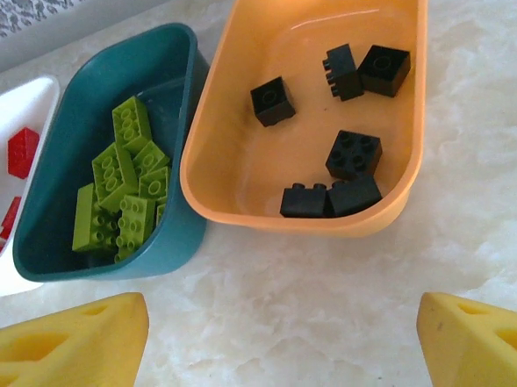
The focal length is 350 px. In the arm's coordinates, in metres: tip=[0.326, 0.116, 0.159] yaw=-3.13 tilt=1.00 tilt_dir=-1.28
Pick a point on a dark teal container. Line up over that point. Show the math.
Dark teal container: at (159, 66)
Spot straight below the gripper: (376, 340)
Error right in the image: about -0.192 m
Error up in the image: about 0.277 m
Image right, in the arm's axes = (cos(yaw), sin(yaw)) = (cos(-3.13), sin(-3.13)) = (-1.000, -0.012)
Image up, in the arm's axes = (-sin(yaw), cos(yaw)) = (0.012, -1.000)
Move = error right * image right + error up * image up = -0.192 * (-1.000, -0.012) + 0.277 * (0.012, -1.000) = (0.195, -0.275) m
Target = tip + move = (0.326, 0.116) + (0.195, -0.275) = (0.521, -0.159) m
Distance to move = sqrt(0.195^2 + (-0.275)^2) = 0.337 m
Lined up before the move (within 0.02 m)? 0.337 >= 0.02, so no
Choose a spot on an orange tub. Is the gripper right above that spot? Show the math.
Orange tub: at (299, 11)
Spot straight below the gripper: (376, 340)
Error right in the image: about -0.030 m
Error up in the image: about 0.293 m
Image right, in the arm's axes = (cos(yaw), sin(yaw)) = (cos(-3.13), sin(-3.13)) = (-1.000, -0.012)
Image up, in the arm's axes = (-sin(yaw), cos(yaw)) = (0.012, -1.000)
Move = error right * image right + error up * image up = -0.030 * (-1.000, -0.012) + 0.293 * (0.012, -1.000) = (0.034, -0.293) m
Target = tip + move = (0.326, 0.116) + (0.034, -0.293) = (0.360, -0.177) m
Distance to move = sqrt(0.034^2 + (-0.293)^2) = 0.295 m
Lined up (within 0.02 m)? 0.295 >= 0.02, so no
